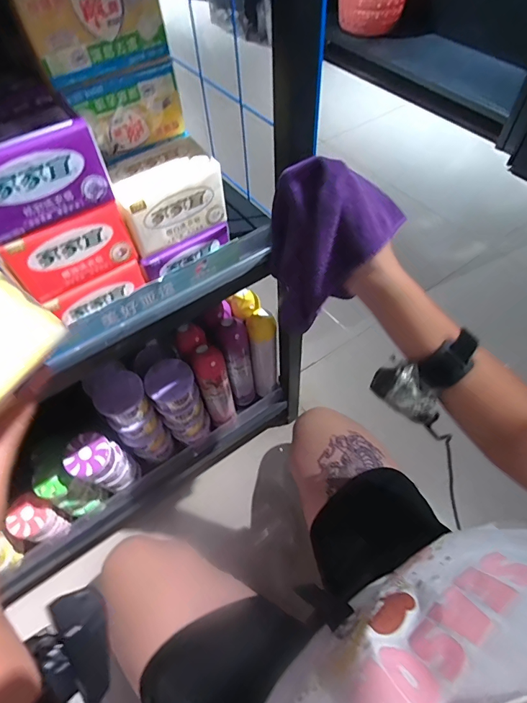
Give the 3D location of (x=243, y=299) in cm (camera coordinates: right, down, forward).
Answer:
(-3.4, -8.7, 68.2)

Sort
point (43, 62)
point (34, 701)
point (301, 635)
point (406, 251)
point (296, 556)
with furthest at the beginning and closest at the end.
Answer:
point (406, 251)
point (296, 556)
point (301, 635)
point (43, 62)
point (34, 701)

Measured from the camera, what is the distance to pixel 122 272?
0.399 metres

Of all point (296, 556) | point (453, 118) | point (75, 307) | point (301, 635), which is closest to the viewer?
point (75, 307)

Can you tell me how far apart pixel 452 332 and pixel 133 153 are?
35.3 cm

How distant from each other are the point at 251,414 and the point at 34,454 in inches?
15.79

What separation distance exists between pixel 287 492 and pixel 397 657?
636 millimetres

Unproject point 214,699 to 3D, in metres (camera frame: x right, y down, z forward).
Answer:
(-0.055, 0.391, 0.452)

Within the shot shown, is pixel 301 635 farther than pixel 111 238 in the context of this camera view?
Yes

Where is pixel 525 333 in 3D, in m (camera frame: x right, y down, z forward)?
(1.058, -0.074, 1.628)

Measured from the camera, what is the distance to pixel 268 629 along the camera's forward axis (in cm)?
50.6

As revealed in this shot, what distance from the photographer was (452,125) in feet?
5.880

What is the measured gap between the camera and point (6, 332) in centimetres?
16.8

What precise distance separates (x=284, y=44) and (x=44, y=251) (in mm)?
268

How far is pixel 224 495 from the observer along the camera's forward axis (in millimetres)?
847

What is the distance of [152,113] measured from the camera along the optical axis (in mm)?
385

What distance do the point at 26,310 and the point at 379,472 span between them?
0.549 meters

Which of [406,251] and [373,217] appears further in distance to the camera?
[406,251]

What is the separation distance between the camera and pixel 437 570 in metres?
0.271

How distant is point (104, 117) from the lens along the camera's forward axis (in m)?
0.360

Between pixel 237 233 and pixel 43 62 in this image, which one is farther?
pixel 237 233

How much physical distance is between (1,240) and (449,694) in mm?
412

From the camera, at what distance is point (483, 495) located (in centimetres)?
62.1
